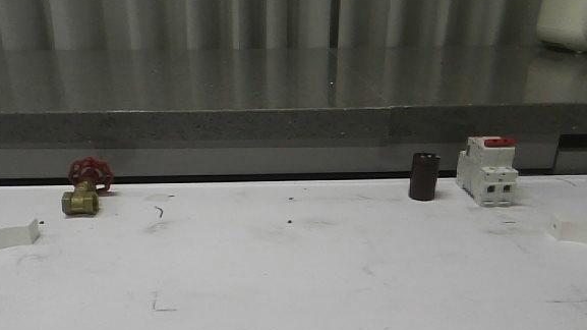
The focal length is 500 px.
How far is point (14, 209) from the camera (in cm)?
59.1
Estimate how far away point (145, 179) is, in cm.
66.2
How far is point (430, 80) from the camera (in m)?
1.262
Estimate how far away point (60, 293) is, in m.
0.428
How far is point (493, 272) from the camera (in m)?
0.447
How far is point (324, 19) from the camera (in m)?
1.180
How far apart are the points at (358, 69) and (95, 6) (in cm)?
66.9
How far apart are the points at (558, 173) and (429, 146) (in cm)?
18.0
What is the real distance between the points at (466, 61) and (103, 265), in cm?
114.8
